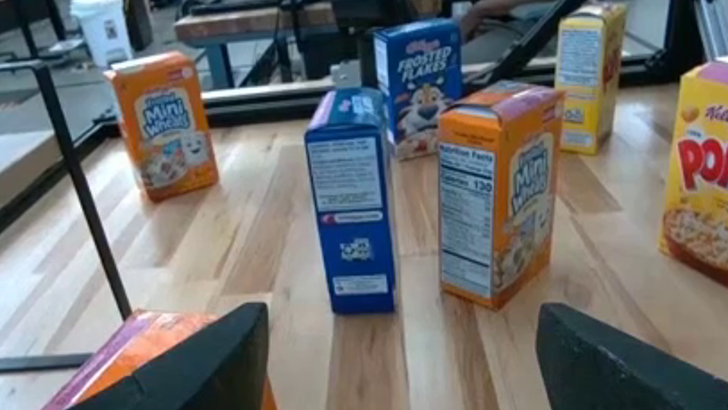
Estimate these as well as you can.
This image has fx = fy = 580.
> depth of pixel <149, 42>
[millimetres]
5794
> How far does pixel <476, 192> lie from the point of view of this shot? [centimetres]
32.6
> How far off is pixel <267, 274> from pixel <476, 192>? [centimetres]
17.4
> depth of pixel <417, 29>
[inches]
21.3
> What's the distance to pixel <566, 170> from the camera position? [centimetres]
52.7
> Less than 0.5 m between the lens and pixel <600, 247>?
Yes
